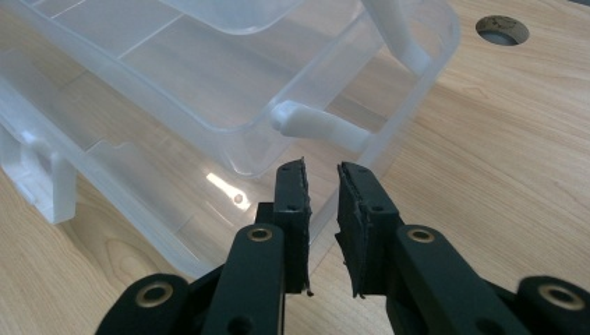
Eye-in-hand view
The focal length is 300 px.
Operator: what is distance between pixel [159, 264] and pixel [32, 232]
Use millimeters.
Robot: 105
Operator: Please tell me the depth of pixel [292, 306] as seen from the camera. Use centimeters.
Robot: 18.5
